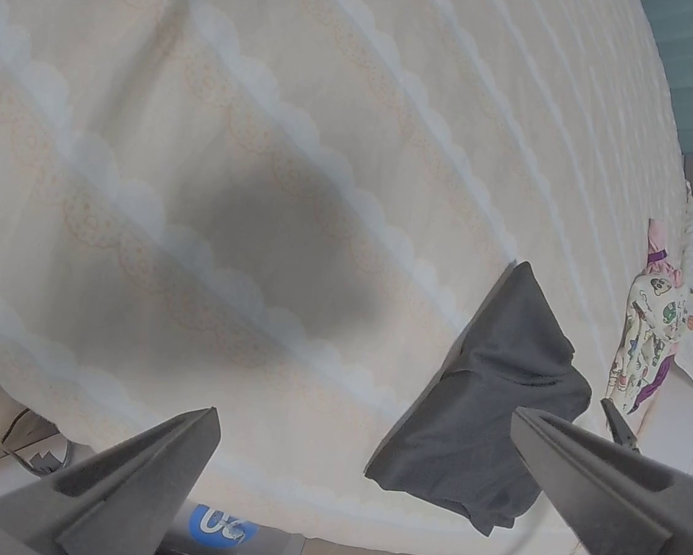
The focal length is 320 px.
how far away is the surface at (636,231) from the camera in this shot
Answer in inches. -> 17.8 in
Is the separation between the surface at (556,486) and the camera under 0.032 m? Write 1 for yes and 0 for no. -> 0
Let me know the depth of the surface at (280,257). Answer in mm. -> 149 mm
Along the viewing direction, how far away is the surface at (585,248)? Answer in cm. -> 32.2 cm
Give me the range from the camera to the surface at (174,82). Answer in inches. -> 4.4 in
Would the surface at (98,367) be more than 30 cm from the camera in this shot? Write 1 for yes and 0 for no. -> 0
